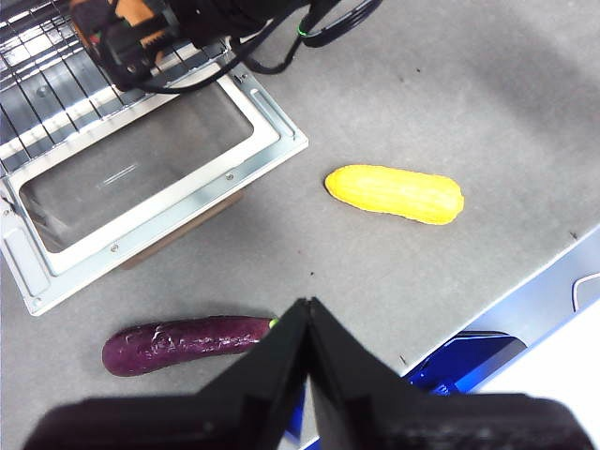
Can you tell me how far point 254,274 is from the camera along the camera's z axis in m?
0.427

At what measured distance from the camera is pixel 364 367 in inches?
3.43

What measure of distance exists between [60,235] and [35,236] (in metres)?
0.055

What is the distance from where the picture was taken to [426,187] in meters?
0.412

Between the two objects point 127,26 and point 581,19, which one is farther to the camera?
point 581,19

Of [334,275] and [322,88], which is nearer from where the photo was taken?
[334,275]

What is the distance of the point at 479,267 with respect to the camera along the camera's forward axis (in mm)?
425

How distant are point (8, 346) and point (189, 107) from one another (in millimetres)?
308

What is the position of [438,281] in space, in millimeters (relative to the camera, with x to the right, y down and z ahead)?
(130, 56, 421)

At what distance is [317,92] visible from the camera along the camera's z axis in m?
0.502

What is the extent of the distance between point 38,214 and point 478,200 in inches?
18.28

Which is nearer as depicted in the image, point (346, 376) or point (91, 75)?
point (346, 376)

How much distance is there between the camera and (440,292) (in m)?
0.417

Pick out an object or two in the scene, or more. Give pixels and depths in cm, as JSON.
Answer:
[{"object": "purple eggplant", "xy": [183, 342], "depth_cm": 36.4}, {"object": "grey table", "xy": [450, 103], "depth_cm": 49.3}]

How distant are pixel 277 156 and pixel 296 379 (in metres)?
0.332

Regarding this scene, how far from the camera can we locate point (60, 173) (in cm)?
47.1

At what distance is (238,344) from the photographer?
14.71 inches

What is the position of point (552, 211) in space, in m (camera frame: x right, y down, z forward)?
(0.255, -0.015, 0.445)
